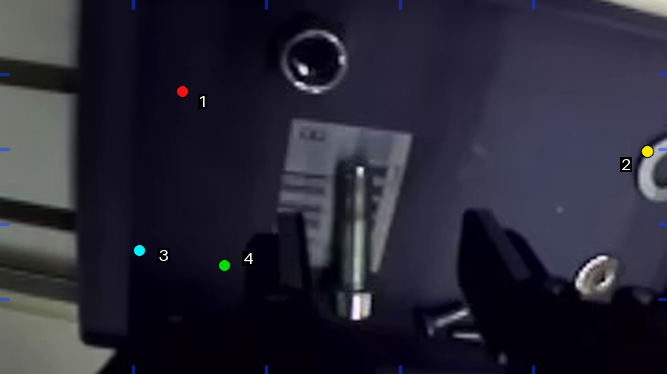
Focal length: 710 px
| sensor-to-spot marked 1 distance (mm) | 198 |
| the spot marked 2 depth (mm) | 216 |
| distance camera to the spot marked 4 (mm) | 227 |
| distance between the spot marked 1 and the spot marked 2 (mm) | 148 |
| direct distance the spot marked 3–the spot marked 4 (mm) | 28 |
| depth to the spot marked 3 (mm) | 222 |
